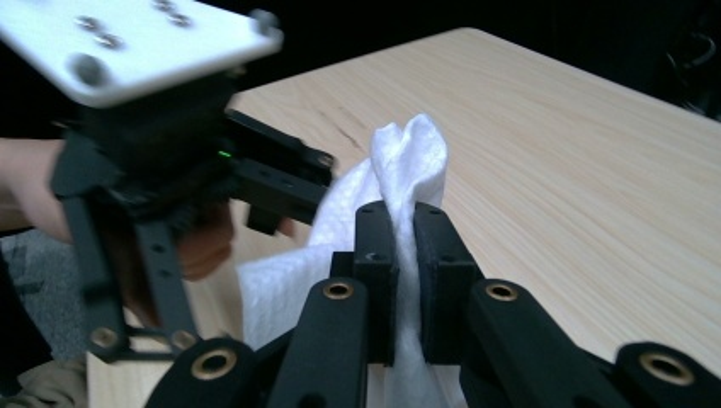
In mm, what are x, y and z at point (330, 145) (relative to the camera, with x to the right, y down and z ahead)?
(-31, -62, 394)

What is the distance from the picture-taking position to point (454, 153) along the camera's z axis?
372 mm

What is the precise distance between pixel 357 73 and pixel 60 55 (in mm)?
449

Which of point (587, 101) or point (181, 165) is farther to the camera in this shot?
point (587, 101)

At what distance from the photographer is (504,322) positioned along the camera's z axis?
5.9cm

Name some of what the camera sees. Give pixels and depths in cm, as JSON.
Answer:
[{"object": "white wipe", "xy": [407, 160], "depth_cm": 12.9}]

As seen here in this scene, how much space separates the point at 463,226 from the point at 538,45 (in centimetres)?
143.8

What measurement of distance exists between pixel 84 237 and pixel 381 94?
0.396 m

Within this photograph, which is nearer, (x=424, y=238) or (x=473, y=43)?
(x=424, y=238)

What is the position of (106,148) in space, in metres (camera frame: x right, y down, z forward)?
(-0.086, -0.019, 0.124)

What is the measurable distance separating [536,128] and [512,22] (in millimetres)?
1105

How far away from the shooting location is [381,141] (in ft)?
0.455

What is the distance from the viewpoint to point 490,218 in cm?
30.6

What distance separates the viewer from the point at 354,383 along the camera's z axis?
47 mm

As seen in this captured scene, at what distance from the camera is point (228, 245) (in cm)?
19.4

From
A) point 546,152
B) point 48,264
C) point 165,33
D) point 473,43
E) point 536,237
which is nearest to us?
point 165,33

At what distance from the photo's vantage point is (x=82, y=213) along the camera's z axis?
4.91 inches

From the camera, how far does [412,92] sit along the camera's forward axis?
467 millimetres
